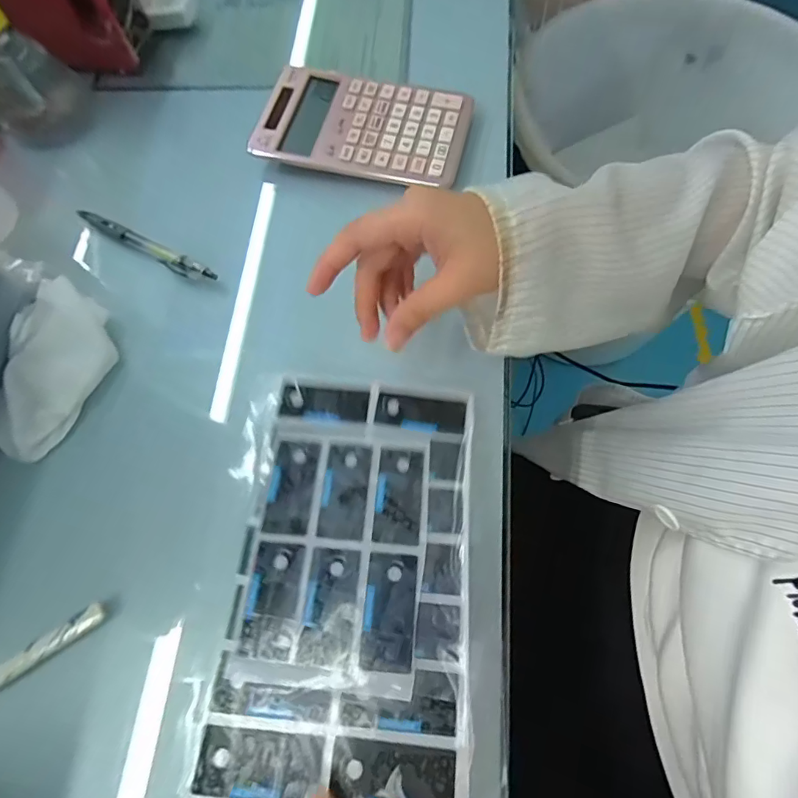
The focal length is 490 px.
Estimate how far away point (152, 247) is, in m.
0.39
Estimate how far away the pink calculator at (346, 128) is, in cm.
42.0
